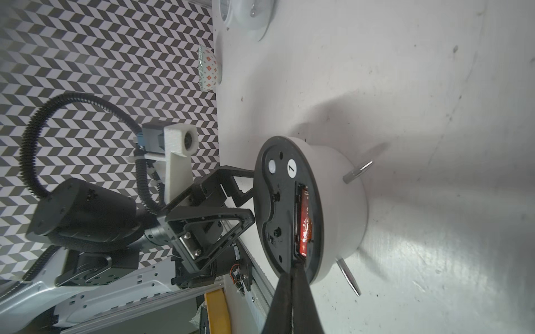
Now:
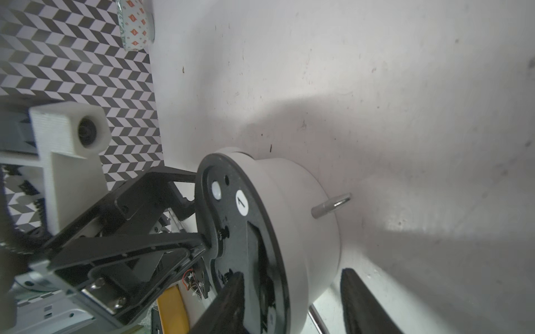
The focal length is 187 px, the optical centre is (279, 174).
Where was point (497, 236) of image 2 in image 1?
[453, 163]
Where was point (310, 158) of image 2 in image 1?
[333, 141]
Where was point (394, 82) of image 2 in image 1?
[383, 77]
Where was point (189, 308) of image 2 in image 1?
[232, 309]
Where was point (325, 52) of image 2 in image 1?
[340, 67]
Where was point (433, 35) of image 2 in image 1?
[402, 45]
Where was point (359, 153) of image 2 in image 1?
[365, 129]
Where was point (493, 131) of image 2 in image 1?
[441, 94]
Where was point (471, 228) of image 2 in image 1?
[438, 162]
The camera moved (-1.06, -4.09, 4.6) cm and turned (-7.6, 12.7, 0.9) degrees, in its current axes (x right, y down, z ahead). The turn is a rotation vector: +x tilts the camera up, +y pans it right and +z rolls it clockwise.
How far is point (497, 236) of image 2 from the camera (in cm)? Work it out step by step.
Same point in image 1: (453, 163)
Lens distortion: small
Without the rotation = (453, 163) rotated by (7.6, -12.7, -0.9) degrees = (390, 139)
Disparity in x = 390 − 497 = -107 px
Pixels from centre = 390 − 279 = 111 px
Depth = (focal length × move right − pixels from centre × move ahead) ÷ disparity = (187 × (-1.06) − 111 × 4.6) ÷ (-107) = (-198.22 − 510.6) ÷ (-107) = -708.82 ÷ (-107) = 6.6 cm
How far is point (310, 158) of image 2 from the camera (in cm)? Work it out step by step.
Same point in image 1: (333, 141)
Lens distortion: small
Without the rotation = (333, 141) rotated by (7.6, -12.7, -0.9) degrees = (290, 116)
Disparity in y = 116 − 158 = -42 px
Pixels from centre = 116 − 174 = -58 px
Depth = (focal length × move down − pixels from centre × move ahead) ÷ disparity = (187 × (-4.09) − (-58) × 4.6) ÷ (-42) = (-764.83 − (-266.8)) ÷ (-42) = -498.03 ÷ (-42) = 11.9 cm
